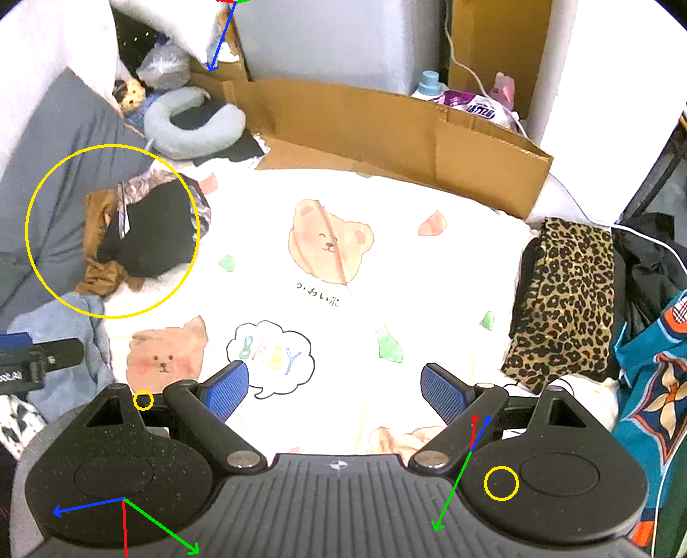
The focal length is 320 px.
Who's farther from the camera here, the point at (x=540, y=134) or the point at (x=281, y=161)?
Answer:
The point at (x=281, y=161).
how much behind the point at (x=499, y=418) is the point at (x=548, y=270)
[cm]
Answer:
Roughly 46.3 centimeters.
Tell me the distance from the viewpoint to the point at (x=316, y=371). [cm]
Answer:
Roughly 57.4 centimeters.
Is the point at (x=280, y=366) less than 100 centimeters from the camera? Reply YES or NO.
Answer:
YES.
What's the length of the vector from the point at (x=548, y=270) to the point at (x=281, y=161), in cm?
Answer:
Roughly 75.2 centimeters.
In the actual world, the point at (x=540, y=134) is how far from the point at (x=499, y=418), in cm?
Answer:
Roughly 66.2 centimeters.
